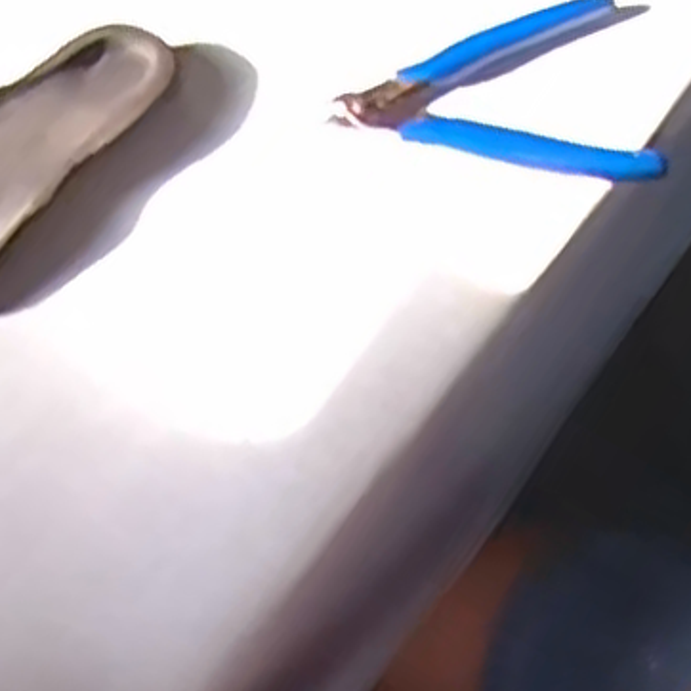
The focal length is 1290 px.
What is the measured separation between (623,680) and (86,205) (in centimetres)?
27.0

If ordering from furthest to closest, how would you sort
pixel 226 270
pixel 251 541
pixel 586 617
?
pixel 586 617, pixel 226 270, pixel 251 541

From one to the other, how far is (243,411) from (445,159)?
0.377 feet

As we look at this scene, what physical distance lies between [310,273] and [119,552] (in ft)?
0.36

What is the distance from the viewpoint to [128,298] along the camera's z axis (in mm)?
421

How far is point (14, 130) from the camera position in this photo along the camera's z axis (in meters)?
0.44

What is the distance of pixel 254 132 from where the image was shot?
448 millimetres

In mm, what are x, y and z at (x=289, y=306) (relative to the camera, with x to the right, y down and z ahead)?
(-18, -13, 424)

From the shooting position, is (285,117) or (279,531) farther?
(285,117)

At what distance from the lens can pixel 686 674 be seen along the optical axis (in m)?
0.50

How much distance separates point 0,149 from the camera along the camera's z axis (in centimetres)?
43.6

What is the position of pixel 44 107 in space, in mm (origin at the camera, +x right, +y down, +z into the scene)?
(-102, -81, 442)

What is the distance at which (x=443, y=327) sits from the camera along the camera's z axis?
0.42 m

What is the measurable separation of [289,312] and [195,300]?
0.03 meters

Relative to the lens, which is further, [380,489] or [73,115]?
[73,115]

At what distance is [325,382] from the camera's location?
0.41m

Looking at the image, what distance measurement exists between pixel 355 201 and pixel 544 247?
0.218 ft

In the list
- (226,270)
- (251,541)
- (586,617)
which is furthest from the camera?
(586,617)

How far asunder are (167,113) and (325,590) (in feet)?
0.58

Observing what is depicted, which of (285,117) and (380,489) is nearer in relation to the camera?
(380,489)

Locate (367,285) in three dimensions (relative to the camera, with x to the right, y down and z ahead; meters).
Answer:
(0.007, -0.020, 0.428)

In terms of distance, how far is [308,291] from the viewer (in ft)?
1.40

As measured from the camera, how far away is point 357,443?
400 mm
